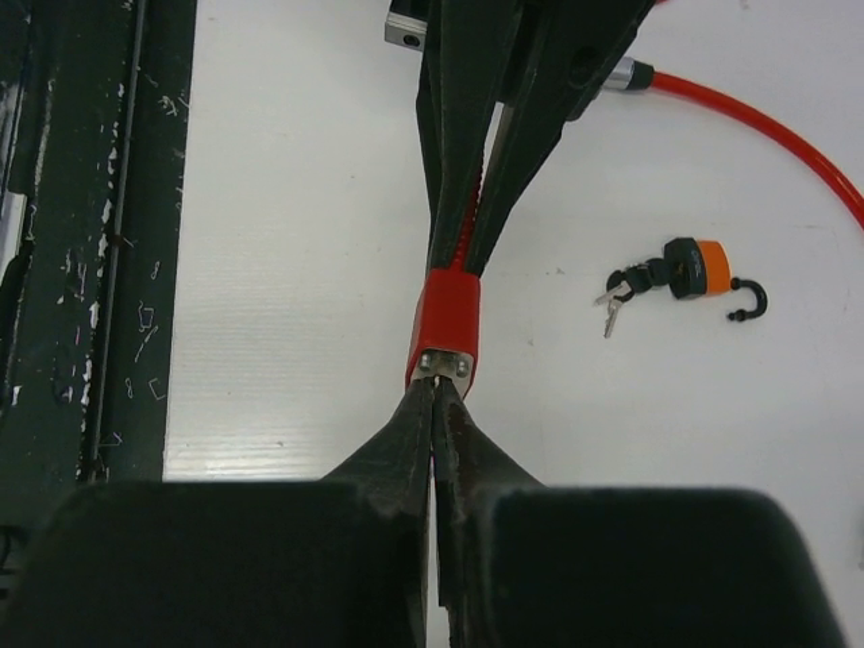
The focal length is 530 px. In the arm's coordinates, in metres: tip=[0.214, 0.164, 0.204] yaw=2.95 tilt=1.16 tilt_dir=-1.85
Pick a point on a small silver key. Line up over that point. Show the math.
Small silver key: at (616, 303)
Going straight down, the gripper lands at: (377, 444)
Offset right in the picture ≈ 0.174 m
Offset up in the picture ≈ 0.104 m
Picture right, in the arm's axes = (cos(yaw), sin(yaw)) = (cos(2.95), sin(2.95)) = (-0.982, 0.190)
Picture up, in the arm's axes = (-sin(yaw), cos(yaw)) = (-0.190, -0.982)
Move = offset right · picture right + offset up · picture up = 0.174 · (-0.982, 0.190) + 0.104 · (-0.190, -0.982) = (-0.191, -0.069) m
Target = tip + move = (0.214, 0.164) + (-0.191, -0.069) = (0.023, 0.095) m
Length of the move = √((-0.191)² + (-0.069)²) = 0.203 m
Lined up already (within 0.02 m)? 0.203 ≥ 0.02, so no
